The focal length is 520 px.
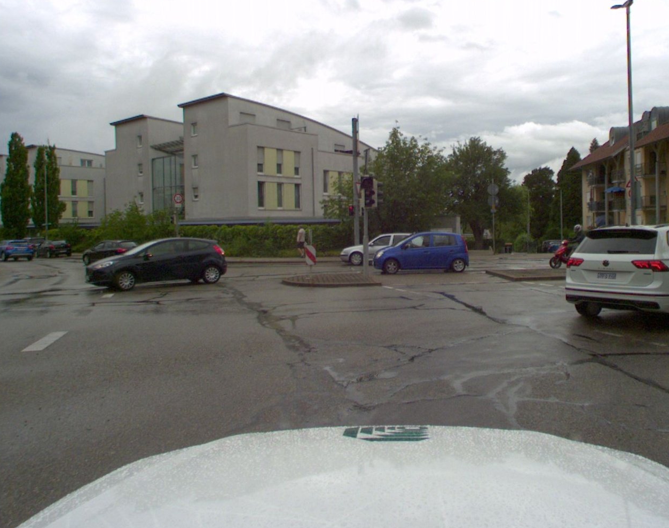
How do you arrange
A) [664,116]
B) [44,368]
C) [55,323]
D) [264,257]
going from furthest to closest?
[664,116]
[264,257]
[55,323]
[44,368]

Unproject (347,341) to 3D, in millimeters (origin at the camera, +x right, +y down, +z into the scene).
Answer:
(216, 1085, 7569)

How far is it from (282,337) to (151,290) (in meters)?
8.95

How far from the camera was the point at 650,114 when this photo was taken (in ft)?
142

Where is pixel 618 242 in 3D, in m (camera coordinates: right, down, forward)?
(4.51, -0.33, 7.84)

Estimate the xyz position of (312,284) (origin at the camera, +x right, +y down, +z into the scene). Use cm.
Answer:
(-56, 53, 1465)

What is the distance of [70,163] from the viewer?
7129cm

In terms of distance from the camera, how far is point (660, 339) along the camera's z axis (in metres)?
7.12

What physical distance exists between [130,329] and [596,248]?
7.88m

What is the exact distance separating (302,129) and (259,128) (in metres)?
7.71

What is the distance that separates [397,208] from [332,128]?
2504 centimetres

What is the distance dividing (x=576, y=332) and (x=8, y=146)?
223 feet

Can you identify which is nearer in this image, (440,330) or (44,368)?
(44,368)

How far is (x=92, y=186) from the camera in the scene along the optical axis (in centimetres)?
7170

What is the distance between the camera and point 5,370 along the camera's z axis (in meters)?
6.66

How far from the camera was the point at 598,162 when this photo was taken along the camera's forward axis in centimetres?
5365

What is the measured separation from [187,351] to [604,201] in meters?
54.7

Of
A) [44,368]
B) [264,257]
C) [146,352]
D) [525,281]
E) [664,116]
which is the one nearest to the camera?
[44,368]

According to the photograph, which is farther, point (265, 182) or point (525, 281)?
point (265, 182)

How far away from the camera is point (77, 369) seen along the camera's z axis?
6.54 m

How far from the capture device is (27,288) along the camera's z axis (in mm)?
18752

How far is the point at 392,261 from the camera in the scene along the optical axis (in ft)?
59.2

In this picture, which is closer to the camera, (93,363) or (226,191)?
(93,363)
